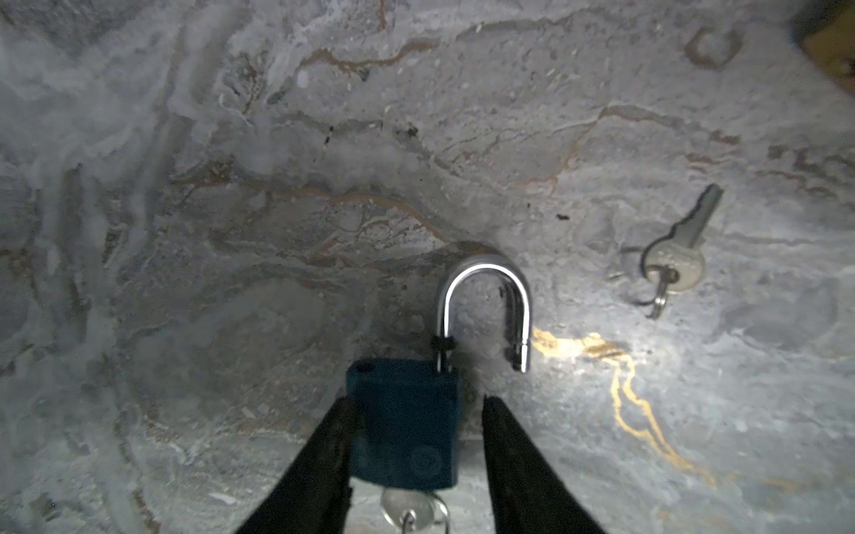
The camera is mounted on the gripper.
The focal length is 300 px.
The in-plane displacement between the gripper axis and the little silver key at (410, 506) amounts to 0.3 centimeters left and 4.3 centimeters down.
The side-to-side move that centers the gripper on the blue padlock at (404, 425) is 0.4 centimeters left.
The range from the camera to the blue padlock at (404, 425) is 9.3 centimeters.
